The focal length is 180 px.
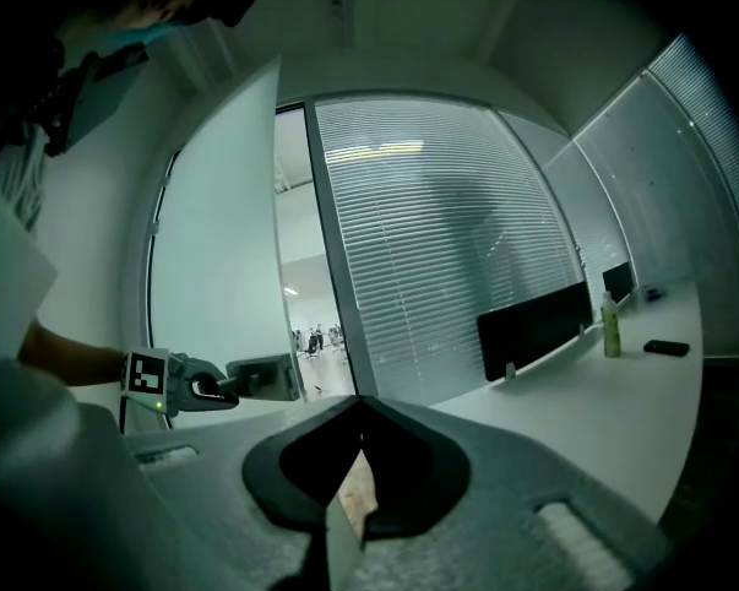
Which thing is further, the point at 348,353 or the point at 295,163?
the point at 295,163

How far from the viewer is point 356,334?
0.54 meters

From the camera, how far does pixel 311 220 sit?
7.964ft

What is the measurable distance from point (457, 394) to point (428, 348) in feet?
0.63

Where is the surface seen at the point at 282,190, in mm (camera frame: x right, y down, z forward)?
(-1320, -1620, 2470)

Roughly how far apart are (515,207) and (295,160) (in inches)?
100.37

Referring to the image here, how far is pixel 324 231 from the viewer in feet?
1.92

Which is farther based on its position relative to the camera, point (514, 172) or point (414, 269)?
point (514, 172)

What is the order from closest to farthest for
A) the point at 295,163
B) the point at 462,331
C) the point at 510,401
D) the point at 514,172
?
the point at 510,401, the point at 462,331, the point at 514,172, the point at 295,163

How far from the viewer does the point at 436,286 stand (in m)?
0.61

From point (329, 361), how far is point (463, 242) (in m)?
2.62

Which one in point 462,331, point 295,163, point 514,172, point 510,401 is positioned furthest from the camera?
point 295,163

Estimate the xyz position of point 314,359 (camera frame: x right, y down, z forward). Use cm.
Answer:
(-86.8, 101.5, 274.5)

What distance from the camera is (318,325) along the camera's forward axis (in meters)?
2.38

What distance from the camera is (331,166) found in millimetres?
650

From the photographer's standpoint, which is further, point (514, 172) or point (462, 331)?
point (514, 172)

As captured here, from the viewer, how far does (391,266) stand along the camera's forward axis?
608 millimetres

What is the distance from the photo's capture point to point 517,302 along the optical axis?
619 millimetres

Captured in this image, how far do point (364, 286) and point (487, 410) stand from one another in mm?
512

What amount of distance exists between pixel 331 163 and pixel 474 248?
2.140 feet

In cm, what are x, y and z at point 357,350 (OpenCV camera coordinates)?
(-3.6, 16.3, 53.5)

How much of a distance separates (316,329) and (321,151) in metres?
2.08

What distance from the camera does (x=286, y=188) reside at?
2.48 metres
